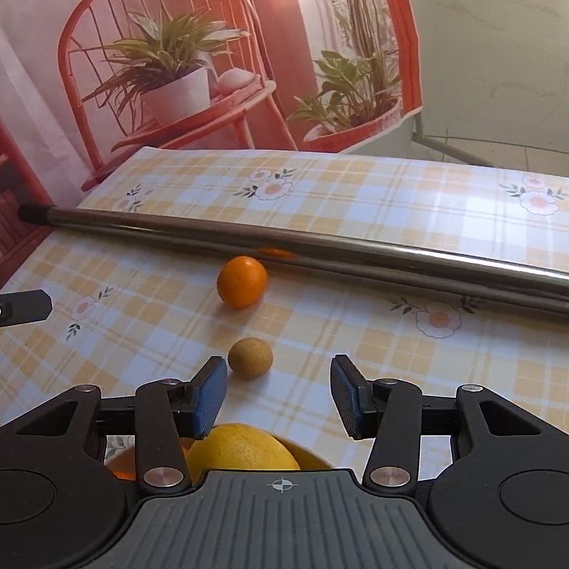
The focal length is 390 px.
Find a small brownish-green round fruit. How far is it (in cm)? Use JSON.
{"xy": [250, 358], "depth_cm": 23.9}
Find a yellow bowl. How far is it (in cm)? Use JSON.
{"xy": [311, 458], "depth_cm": 17.6}
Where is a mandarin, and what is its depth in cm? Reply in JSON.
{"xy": [241, 282], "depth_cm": 27.8}
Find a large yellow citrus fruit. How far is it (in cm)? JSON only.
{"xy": [238, 449], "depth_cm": 16.2}
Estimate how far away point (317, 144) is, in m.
0.93
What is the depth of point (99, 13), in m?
0.51
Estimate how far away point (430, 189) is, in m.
0.34
